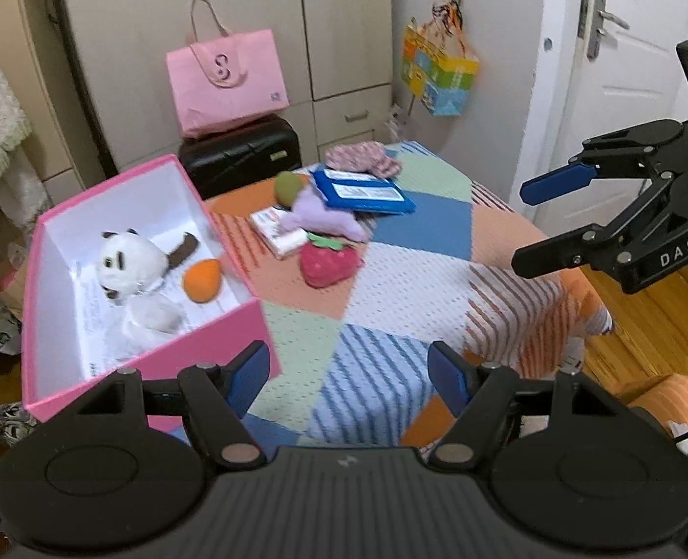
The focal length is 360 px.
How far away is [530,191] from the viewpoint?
0.227 meters

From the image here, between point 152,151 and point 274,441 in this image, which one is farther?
point 152,151

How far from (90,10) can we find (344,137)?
1.032 metres

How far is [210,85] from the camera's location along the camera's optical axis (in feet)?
2.804

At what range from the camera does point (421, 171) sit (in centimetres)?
54.8

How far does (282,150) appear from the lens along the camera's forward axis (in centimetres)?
98.2

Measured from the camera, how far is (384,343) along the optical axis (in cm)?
34.2

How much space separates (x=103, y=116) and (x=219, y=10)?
1.522ft

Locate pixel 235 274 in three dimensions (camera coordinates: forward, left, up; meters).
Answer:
(0.288, 0.088, 0.003)

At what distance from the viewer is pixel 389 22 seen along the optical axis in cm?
108.1

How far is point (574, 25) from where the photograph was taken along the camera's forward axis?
608mm

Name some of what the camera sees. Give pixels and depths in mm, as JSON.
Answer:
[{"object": "orange soft toy", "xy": [202, 279], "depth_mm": 364}, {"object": "blue packet", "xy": [365, 193], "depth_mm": 443}, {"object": "white panda plush", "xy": [131, 259], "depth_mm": 351}, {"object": "patchwork-covered table", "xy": [390, 303], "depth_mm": 376}, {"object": "red strawberry plush", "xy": [329, 264], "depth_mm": 376}, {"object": "purple plush", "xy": [321, 215], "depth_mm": 422}]

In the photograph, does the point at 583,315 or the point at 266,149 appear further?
the point at 266,149

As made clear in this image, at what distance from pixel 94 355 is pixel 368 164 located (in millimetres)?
414

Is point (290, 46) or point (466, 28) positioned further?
point (290, 46)

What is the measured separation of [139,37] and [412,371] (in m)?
1.071

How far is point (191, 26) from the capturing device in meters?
0.794

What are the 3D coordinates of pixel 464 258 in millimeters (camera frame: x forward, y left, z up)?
(414, -142, 24)
